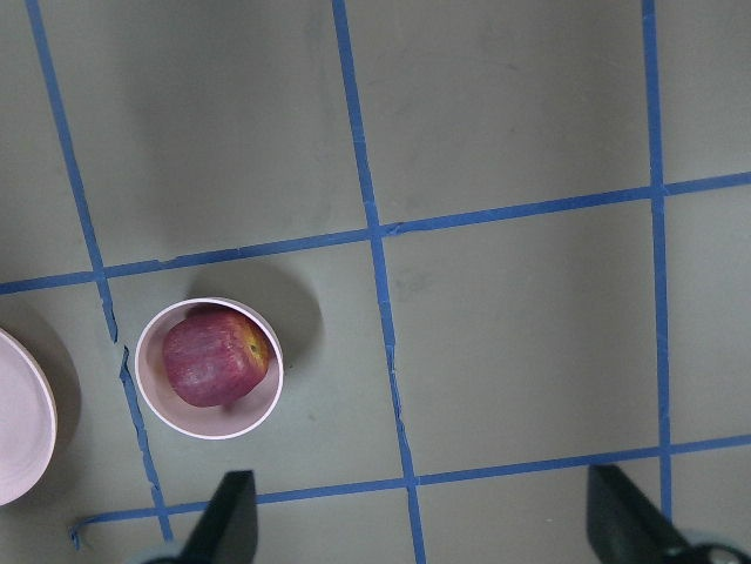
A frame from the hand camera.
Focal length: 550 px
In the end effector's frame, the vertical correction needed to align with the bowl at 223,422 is 9 cm down.
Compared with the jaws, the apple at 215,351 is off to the left.
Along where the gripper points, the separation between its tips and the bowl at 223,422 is 30 cm.
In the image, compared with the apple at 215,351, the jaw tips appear lower.
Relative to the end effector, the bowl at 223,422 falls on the left.
